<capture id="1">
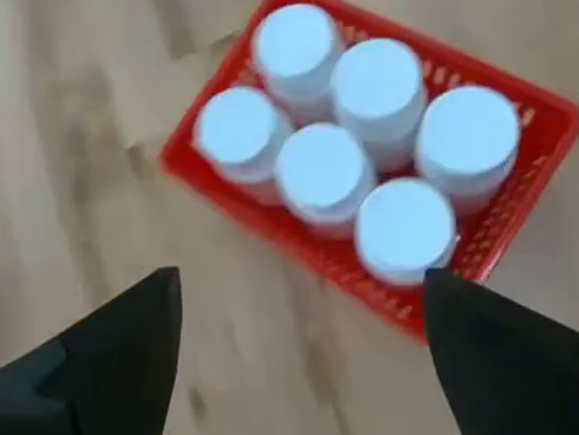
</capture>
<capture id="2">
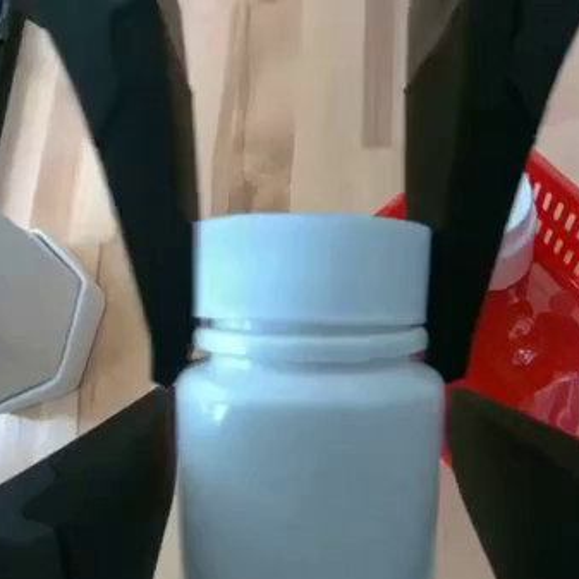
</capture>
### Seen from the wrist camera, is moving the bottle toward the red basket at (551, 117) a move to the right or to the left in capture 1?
right

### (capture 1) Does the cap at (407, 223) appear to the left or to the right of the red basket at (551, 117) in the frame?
left

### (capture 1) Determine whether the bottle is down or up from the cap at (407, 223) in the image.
up

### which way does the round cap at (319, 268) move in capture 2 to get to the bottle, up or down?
down

